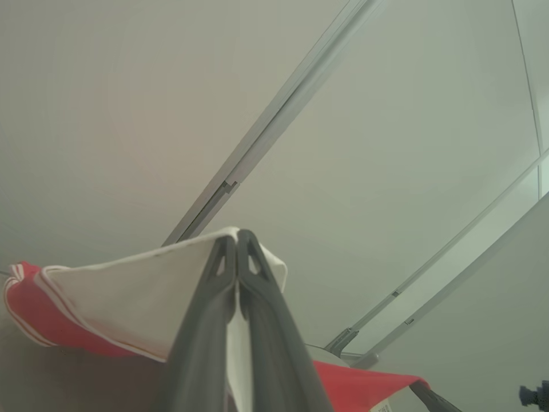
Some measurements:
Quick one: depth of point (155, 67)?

43.7 centimetres

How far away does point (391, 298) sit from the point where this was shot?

128.7 centimetres

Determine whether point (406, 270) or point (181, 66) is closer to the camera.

point (181, 66)

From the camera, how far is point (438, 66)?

71.3 centimetres

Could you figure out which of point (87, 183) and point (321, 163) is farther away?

point (321, 163)

